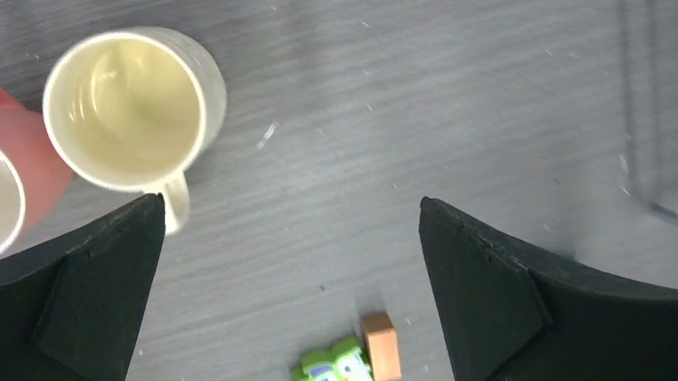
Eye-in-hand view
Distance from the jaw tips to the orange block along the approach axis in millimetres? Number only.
36
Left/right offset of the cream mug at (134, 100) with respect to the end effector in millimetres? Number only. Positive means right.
-119
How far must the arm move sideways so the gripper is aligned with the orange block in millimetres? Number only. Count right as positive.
71
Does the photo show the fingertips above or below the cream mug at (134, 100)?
below
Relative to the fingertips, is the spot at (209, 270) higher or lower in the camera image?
lower
